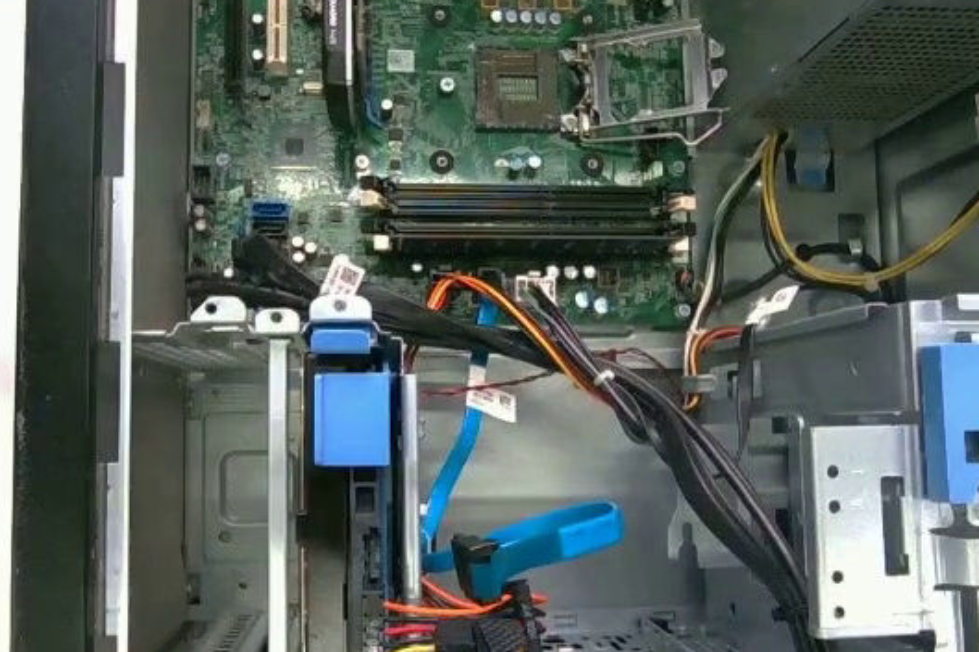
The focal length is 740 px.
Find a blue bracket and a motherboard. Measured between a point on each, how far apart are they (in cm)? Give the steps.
Blue bracket: pixel (972, 380), depth ≈ 20.8 cm
Motherboard: pixel (433, 93), depth ≈ 36.1 cm
Difference across the image ≈ 20.7 cm
Depth difference = 36.1 − 20.8 = 15.3 cm
Total distance = √(difference across the image² + depth difference²) = √(20.7² + 15.3²) = 25.7 cm
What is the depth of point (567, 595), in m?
0.367
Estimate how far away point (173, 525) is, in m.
0.321
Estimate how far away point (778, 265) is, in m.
0.340
